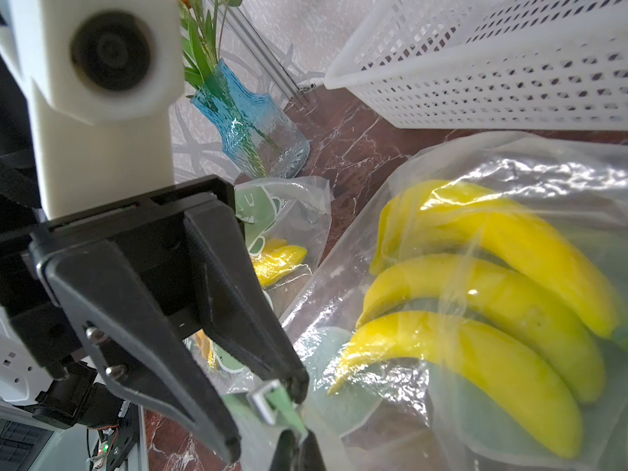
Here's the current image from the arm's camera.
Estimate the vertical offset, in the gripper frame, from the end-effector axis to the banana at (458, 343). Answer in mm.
Down: 24 millimeters

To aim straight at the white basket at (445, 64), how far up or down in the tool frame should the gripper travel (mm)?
Up: 114 millimeters

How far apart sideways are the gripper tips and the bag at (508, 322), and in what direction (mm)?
Right: 113 millimeters

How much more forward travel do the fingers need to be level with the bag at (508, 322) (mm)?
71 millimeters

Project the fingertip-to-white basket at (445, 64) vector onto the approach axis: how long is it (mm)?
182 millimeters

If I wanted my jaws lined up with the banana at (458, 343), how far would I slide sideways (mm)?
Right: 92 millimeters

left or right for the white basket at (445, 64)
Right

